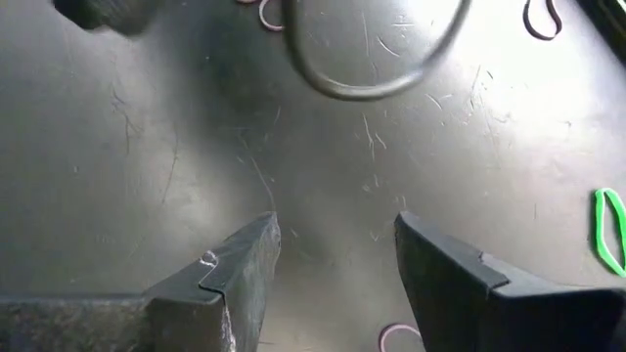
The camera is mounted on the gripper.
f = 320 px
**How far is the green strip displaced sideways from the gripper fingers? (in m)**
0.258 meters right.

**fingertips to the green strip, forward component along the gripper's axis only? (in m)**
Roughly 0.170 meters.

